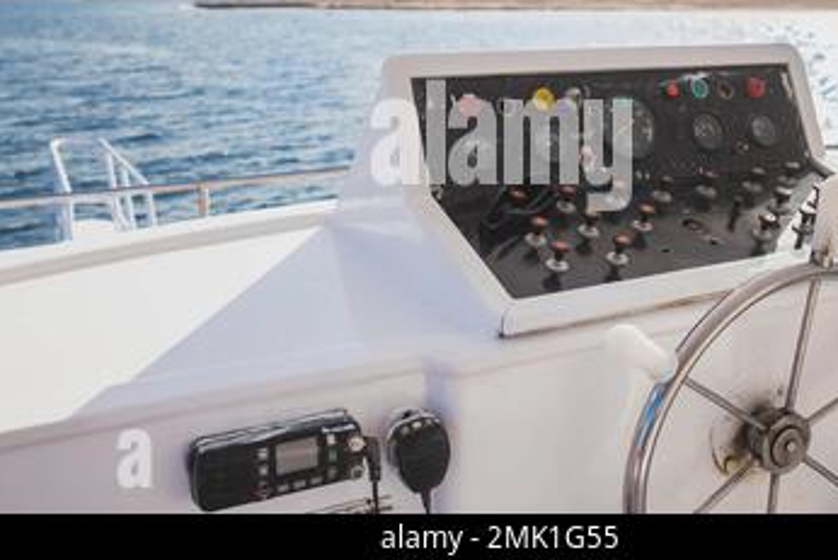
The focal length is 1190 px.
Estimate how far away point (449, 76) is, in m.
1.437
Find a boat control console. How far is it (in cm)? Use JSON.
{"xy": [601, 207], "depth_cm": 142.8}
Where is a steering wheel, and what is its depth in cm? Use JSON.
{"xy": [788, 420], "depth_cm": 122.3}
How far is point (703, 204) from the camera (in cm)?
147.4
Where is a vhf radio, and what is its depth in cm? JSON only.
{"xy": [277, 459], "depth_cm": 110.8}
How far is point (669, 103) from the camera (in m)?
1.549
